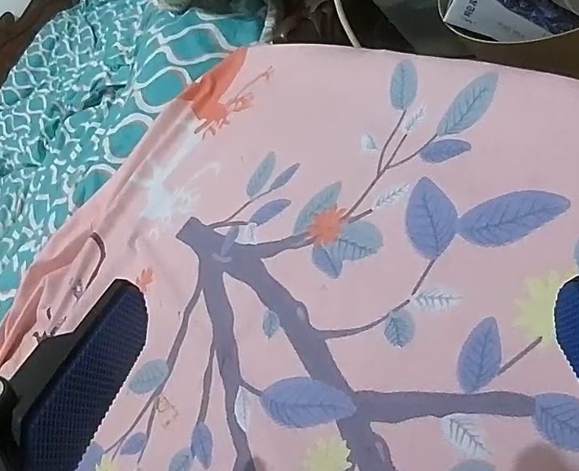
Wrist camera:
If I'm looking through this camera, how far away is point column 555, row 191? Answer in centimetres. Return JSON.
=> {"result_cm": 20.2}
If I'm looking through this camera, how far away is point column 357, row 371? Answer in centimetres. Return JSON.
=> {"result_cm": 22.7}
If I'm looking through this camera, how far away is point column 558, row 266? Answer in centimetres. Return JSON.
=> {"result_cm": 18.4}
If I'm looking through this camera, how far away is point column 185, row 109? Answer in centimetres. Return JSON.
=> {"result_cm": 62.5}
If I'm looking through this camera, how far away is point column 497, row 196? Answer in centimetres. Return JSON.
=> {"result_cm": 22.5}
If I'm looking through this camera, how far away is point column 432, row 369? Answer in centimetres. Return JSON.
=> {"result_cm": 20.1}
